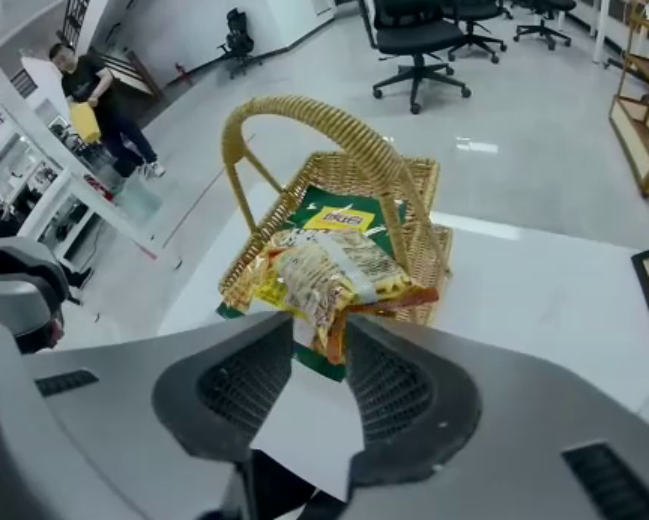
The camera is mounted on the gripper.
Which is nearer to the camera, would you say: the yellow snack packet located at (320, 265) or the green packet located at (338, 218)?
yellow snack packet
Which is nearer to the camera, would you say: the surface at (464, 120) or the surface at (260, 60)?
surface at (464, 120)
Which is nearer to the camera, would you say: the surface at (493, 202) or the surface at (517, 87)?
surface at (493, 202)
